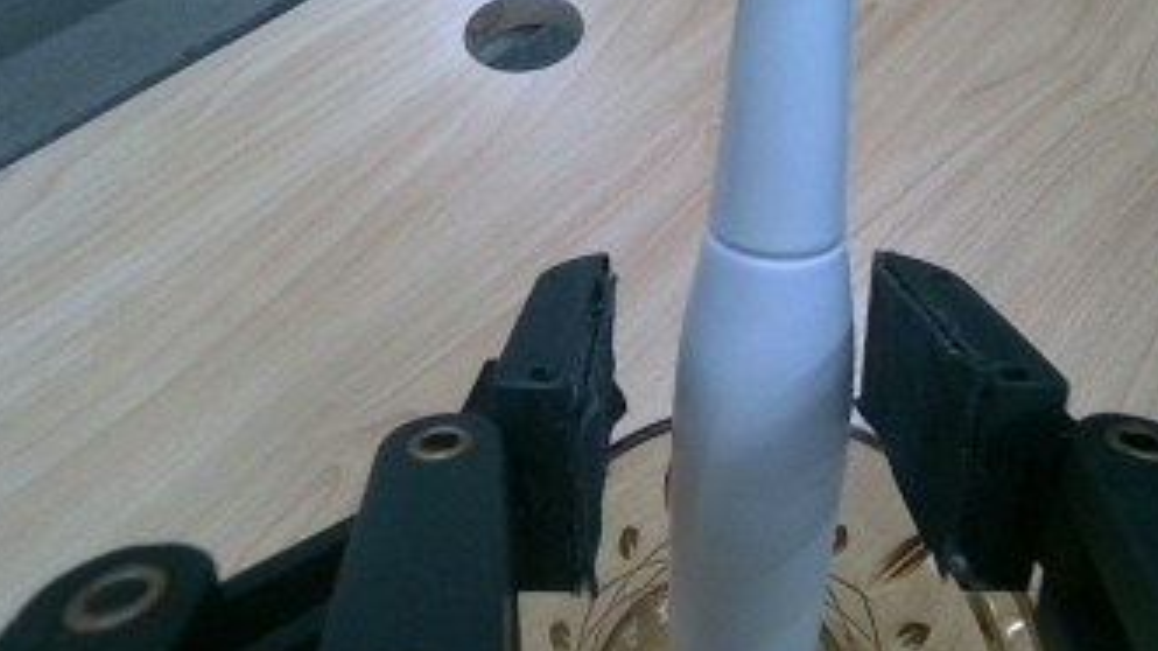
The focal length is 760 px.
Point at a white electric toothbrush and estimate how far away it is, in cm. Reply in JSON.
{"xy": [760, 411], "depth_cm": 7.4}
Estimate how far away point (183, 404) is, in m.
0.227
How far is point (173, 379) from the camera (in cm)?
23.1
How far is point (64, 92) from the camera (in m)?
1.125
